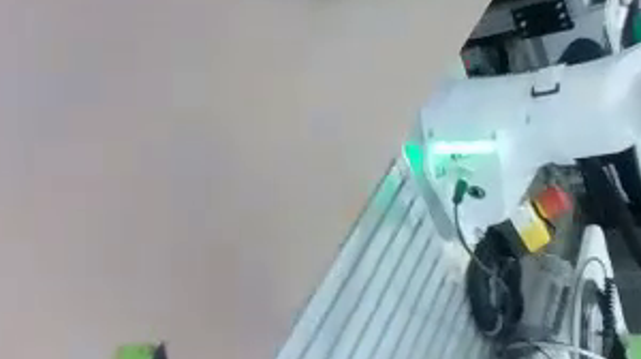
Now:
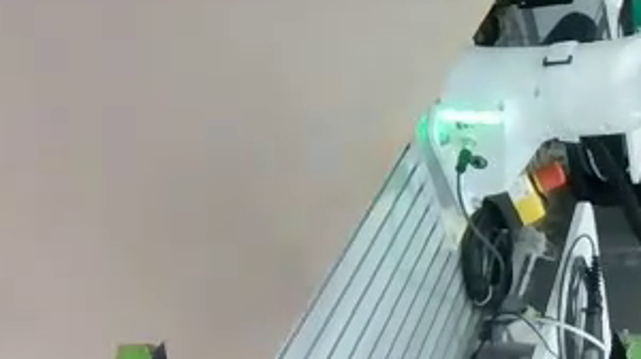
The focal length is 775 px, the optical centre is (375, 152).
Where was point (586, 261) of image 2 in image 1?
[598, 284]
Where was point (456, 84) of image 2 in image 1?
[445, 116]
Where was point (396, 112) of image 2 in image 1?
[368, 144]
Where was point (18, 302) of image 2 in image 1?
out of view
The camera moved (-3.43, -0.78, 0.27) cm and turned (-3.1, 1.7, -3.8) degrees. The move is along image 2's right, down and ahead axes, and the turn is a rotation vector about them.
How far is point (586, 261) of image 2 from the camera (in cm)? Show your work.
Match in image 1: (598, 284)
Lens distortion: too large to triangulate
Depth ≈ 116.3 cm
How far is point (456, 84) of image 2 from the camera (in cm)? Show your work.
Match in image 1: (445, 116)
Lens distortion: small
With the camera's turn undone = (445, 116) rotated by (3.1, -1.7, 3.8) degrees = (426, 78)
Shift in x = 426 - 456 = -30 px
Pixels from centre = 426 - 375 = 51 px
Depth = (focal length * move right - pixels from centre * move ahead) / shift = (775 * (-3.43) - 51 * 0.27) / (-30) = (-2658.25 - 13.77) / (-30) = -2672.02 / (-30) = 89.1 cm
